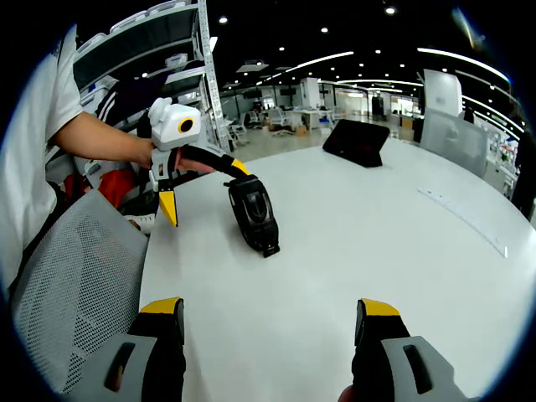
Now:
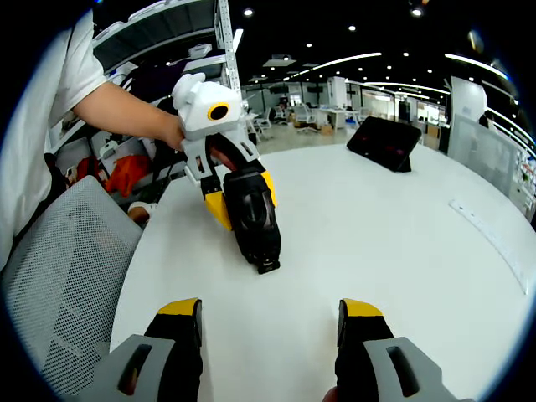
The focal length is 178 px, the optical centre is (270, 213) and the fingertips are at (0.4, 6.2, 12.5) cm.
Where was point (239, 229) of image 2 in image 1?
[246, 223]
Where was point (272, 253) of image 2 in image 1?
[273, 240]
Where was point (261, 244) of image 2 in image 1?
[264, 233]
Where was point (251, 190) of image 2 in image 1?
[255, 192]
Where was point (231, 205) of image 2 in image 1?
[239, 204]
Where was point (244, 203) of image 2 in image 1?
[251, 202]
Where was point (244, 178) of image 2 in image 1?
[247, 183]
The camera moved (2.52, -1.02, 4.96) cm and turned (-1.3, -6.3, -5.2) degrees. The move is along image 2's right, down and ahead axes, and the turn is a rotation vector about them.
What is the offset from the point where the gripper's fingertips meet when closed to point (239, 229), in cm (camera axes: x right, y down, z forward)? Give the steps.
In image 1: (246, 223)
Lens distortion: small
Corrected for the turn = (246, 223) rotated by (1.3, 6.3, 5.2) degrees = (265, 218)
Parallax in x = 265 - 239 = 26 px
Pixels from centre = 265 - 270 = -5 px
Depth = (focal length · move right - pixels from centre · move ahead) / parallax = (178 · 2.52 - (-5) · 4.96) / 26 = (448.56 - (-24.8)) / 26 = 473.36 / 26 = 18.2 cm
Right of the camera = (x - centre x) · depth / focal length = (239 - 270) · 18.2 / 178 = -3.2 cm
Down from the camera = (y - centre y) · depth / focal length = (229 - 213) · 18.2 / 178 = 1.6 cm
Offset = (right, down, depth) - fingertips = (-3.2, 1.6, 18.2) - (0.4, 6.2, 12.5) = (-3.6, -4.6, 5.7) cm
Is that point where the fingertips would close? no
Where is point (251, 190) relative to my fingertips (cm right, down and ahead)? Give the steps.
In image 1: (255, 192)
Lens distortion: small
Corrected for the turn = (255, 192) rotated by (1.3, 6.3, 5.2) degrees = (277, 188)
Parallax in x = 277 - 251 = 26 px
Pixels from centre = 277 - 270 = 7 px
Depth = (focal length · move right - pixels from centre · move ahead) / parallax = (178 · 2.52 - 7 · 4.96) / 26 = (448.56 - 34.72) / 26 = 413.84 / 26 = 15.9 cm
Right of the camera = (x - centre x) · depth / focal length = (251 - 270) · 15.9 / 178 = -1.7 cm
Down from the camera = (y - centre y) · depth / focal length = (190 - 213) · 15.9 / 178 = -2.1 cm
Offset = (right, down, depth) - fingertips = (-1.7, -2.1, 15.9) - (0.4, 6.2, 12.5) = (-2.1, -8.3, 3.4) cm
Is that point where the fingertips would close? no
